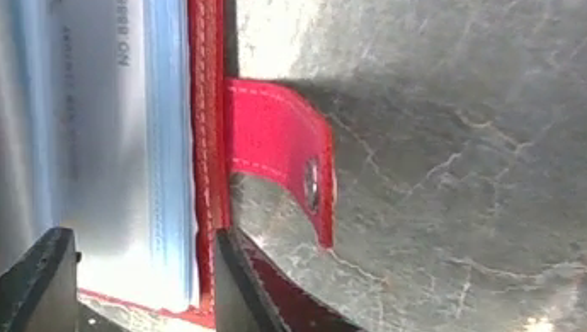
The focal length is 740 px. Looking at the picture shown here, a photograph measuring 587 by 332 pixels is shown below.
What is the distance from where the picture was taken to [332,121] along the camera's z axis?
0.159 m

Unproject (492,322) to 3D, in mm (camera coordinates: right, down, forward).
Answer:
(39, 32, 159)

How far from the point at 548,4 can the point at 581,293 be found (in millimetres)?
55

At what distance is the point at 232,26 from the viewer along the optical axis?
0.529 ft

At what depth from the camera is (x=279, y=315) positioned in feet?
0.319

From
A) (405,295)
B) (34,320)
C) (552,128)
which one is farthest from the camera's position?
(405,295)

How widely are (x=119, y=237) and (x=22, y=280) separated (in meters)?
0.074

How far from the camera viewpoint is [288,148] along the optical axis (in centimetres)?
16.4

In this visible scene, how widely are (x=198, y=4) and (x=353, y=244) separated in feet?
0.205

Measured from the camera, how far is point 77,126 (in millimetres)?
173

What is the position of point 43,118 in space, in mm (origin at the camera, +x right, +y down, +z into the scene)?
(-61, -12, 173)

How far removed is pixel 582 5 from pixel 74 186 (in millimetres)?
116

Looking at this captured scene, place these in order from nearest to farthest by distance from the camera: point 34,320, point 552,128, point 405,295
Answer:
1. point 34,320
2. point 552,128
3. point 405,295

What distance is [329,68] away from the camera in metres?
0.156

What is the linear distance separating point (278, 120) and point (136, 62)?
34 mm

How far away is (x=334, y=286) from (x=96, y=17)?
0.267 feet

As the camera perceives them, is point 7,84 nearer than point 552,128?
No

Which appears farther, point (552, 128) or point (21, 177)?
point (21, 177)

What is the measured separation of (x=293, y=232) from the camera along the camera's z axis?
170mm

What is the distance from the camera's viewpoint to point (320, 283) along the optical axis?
17.2 centimetres

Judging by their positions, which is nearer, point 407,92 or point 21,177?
point 407,92

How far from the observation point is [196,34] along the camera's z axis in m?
0.162

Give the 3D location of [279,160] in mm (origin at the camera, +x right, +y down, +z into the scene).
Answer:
(-4, -1, 166)
